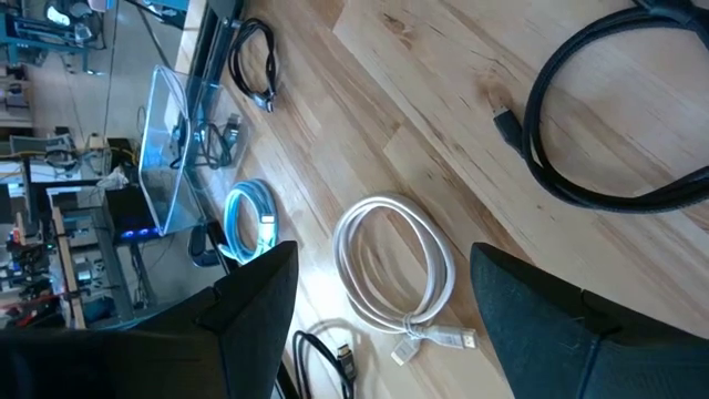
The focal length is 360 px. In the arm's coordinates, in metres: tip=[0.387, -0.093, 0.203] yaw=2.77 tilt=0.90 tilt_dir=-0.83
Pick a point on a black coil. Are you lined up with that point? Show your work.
Black coil: at (620, 123)
Spot straight below the gripper: (592, 232)
Offset right in the picture ≈ 0.018 m
Offset up in the picture ≈ 0.068 m
Picture right, in the arm's axes = (cos(yaw), sin(yaw)) = (cos(2.77), sin(2.77)) = (-0.932, 0.363)
Picture up, in the arm's axes = (-sin(yaw), cos(yaw)) = (-0.363, -0.932)
Move = offset right * picture right + offset up * picture up = 0.018 * (-0.932, 0.363) + 0.068 * (-0.363, -0.932) = (-0.041, -0.057) m
Goal = tip + move = (0.387, -0.093) + (-0.041, -0.057) = (0.346, -0.150) m
Length of the move = sqrt((-0.041)^2 + (-0.057)^2) = 0.070 m
Lined up (within 0.02 m)? 0.070 >= 0.02, so no
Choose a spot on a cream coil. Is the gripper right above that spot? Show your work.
Cream coil: at (393, 266)
Spot straight below the gripper: (592, 232)
Offset right in the picture ≈ -0.176 m
Offset up in the picture ≈ -0.044 m
Picture right, in the arm's axes = (cos(yaw), sin(yaw)) = (cos(2.77), sin(2.77)) = (-0.932, 0.363)
Picture up, in the arm's axes = (-sin(yaw), cos(yaw)) = (-0.363, -0.932)
Move = offset right * picture right + offset up * picture up = -0.176 * (-0.932, 0.363) + (-0.044) * (-0.363, -0.932) = (0.180, -0.023) m
Goal = tip + move = (0.387, -0.093) + (0.180, -0.023) = (0.567, -0.116) m
Length of the move = sqrt(0.180^2 + (-0.023)^2) = 0.181 m
Lined up (within 0.02 m)? 0.181 >= 0.02, so no
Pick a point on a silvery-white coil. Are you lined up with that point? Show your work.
Silvery-white coil: at (434, 264)
Spot straight below the gripper: (592, 232)
Offset right in the picture ≈ -0.112 m
Offset up in the picture ≈ -0.032 m
Picture right, in the arm's axes = (cos(yaw), sin(yaw)) = (cos(2.77), sin(2.77)) = (-0.932, 0.363)
Picture up, in the arm's axes = (-sin(yaw), cos(yaw)) = (-0.363, -0.932)
Move = offset right * picture right + offset up * picture up = -0.112 * (-0.932, 0.363) + (-0.032) * (-0.363, -0.932) = (0.116, -0.011) m
Goal = tip + move = (0.387, -0.093) + (0.116, -0.011) = (0.503, -0.104) m
Length of the move = sqrt(0.116^2 + (-0.011)^2) = 0.117 m
Lined up (within 0.02 m)? 0.117 >= 0.02, so no
